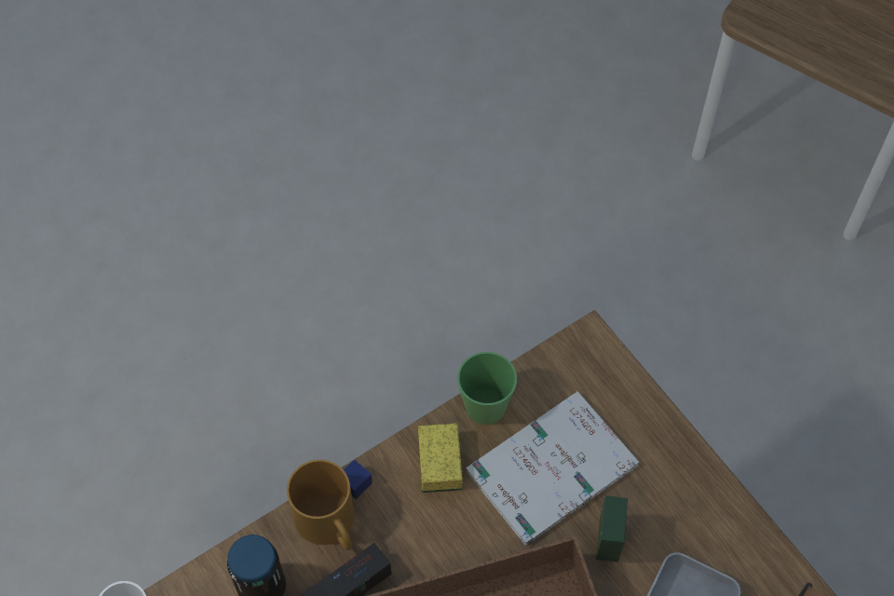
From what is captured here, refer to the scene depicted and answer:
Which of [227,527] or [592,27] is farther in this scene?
[592,27]

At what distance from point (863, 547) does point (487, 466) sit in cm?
105.5

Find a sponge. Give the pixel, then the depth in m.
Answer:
[440, 457], 2.044 m

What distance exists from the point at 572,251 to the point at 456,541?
1.194 meters

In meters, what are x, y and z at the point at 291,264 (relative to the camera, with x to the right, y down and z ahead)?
(-0.337, -0.074, 3.084)

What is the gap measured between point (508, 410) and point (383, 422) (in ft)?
2.652

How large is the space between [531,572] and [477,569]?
0.333ft

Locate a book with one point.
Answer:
(551, 467)

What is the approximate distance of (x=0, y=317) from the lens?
9.907 ft

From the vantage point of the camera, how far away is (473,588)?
6.517 ft

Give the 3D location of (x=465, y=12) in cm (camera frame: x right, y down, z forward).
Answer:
(4.4, -69.1, 343.5)

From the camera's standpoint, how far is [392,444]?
2098mm

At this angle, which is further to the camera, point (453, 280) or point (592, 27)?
point (592, 27)

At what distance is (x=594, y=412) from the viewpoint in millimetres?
2109

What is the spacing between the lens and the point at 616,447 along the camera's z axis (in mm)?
2081

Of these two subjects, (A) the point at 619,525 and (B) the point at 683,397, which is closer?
(A) the point at 619,525

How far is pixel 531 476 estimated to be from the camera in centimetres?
205.9

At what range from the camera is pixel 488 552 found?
6.611 ft

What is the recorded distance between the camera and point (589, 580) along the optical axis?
191.7cm
